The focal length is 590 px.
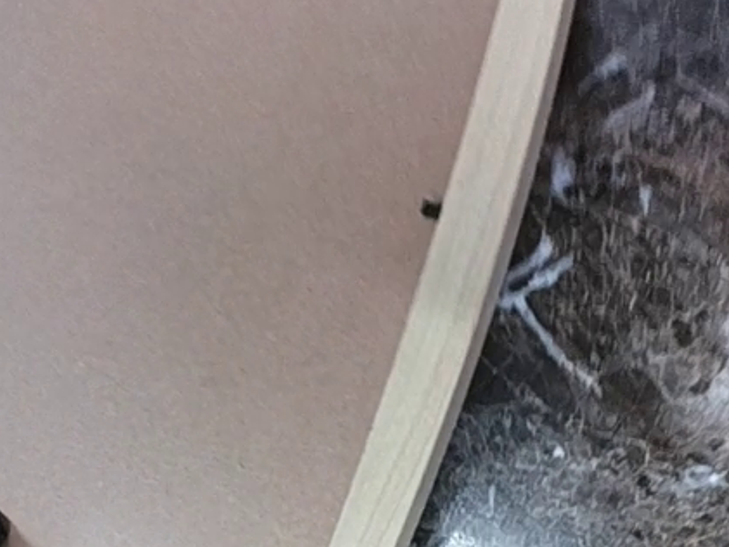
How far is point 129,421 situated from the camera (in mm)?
231

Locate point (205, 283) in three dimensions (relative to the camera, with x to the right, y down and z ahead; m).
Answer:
(-0.062, 0.003, 0.227)

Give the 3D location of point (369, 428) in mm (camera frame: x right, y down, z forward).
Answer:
(2, 53, 200)

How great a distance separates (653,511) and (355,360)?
0.409 ft

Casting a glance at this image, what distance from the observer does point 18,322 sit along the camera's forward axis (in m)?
0.261

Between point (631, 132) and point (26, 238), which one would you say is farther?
point (26, 238)

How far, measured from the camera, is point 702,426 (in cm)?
18.3

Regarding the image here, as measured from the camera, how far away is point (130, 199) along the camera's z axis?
24.5 centimetres

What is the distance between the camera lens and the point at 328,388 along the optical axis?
0.207 meters

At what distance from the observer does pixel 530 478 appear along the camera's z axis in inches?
8.13

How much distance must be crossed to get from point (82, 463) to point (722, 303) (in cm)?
26.9

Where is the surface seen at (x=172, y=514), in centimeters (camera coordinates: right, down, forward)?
(-7.8, 9.8, 21.9)

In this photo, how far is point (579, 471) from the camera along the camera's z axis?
200mm

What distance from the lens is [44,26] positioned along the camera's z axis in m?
0.282

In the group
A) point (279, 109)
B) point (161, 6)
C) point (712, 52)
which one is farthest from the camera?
point (161, 6)

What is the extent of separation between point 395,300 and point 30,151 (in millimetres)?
210

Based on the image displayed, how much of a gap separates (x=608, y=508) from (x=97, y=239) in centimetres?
24.0

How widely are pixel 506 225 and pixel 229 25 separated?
0.487ft

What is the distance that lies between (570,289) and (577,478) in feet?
0.226

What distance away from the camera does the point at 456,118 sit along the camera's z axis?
20.3 centimetres

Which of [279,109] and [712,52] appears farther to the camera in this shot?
[279,109]

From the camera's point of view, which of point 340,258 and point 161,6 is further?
point 161,6

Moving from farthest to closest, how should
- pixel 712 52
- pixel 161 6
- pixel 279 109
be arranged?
pixel 161 6 > pixel 279 109 > pixel 712 52
